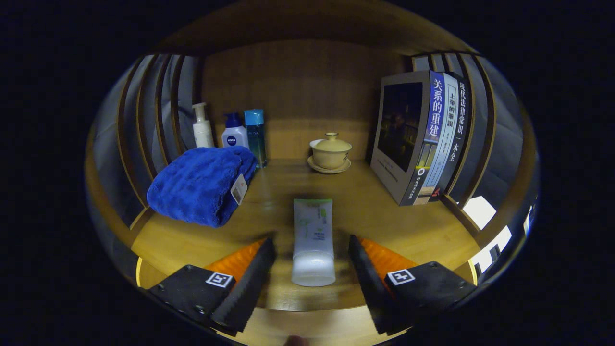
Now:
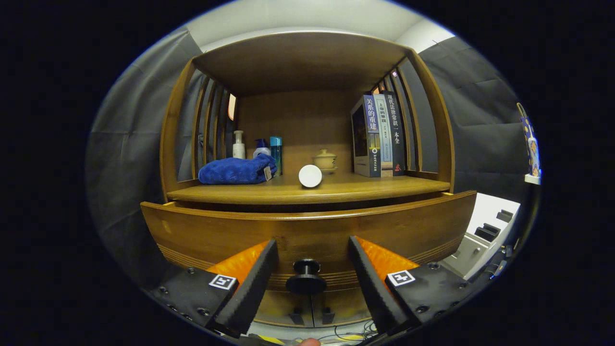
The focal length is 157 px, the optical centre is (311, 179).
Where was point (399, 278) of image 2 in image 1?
on the gripper
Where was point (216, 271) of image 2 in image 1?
on the gripper
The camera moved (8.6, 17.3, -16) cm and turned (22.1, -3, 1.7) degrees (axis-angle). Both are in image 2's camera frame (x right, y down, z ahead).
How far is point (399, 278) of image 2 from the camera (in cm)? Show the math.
Match in image 1: it moves with the camera, so can't triangulate
Estimated depth ≈ 6.2 cm
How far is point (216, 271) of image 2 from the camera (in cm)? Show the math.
Match in image 1: it moves with the camera, so can't triangulate
Estimated depth ≈ 7.7 cm
